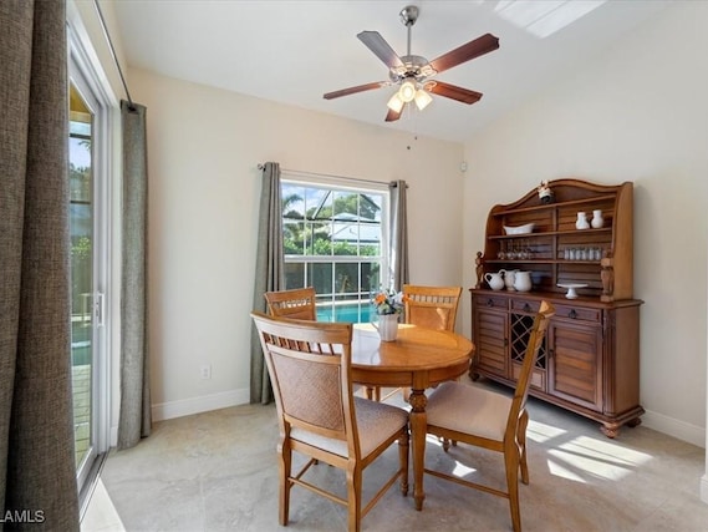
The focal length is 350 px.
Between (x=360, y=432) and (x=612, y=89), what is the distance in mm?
3375

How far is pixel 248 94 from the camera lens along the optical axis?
3.09m

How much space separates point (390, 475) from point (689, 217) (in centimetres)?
277

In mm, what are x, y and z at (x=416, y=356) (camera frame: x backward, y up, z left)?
(-1836, -478, -328)

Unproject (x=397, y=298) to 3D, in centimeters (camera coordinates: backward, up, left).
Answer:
(-218, -20, -27)

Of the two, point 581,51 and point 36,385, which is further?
point 581,51

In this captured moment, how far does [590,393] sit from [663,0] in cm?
295

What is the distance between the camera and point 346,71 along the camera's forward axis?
295 cm

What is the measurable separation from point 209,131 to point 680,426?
4.31 metres

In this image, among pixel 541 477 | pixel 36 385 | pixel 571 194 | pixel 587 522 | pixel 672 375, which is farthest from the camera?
pixel 571 194

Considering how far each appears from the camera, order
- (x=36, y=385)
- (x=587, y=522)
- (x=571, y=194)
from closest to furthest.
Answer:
1. (x=36, y=385)
2. (x=587, y=522)
3. (x=571, y=194)

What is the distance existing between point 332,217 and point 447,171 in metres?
1.61

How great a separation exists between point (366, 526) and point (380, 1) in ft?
10.2

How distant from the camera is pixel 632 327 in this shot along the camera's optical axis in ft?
8.87

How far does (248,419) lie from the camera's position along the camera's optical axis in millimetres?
2842

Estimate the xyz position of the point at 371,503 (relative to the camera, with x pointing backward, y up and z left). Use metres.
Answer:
(-1.58, -1.08, -0.08)

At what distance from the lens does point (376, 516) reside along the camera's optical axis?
178cm

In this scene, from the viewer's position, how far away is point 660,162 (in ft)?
8.71

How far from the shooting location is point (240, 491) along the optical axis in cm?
198

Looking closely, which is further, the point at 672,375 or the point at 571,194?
the point at 571,194

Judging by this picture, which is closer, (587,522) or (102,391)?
(587,522)

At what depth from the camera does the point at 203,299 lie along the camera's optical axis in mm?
2973

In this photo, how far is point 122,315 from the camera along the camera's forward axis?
241cm
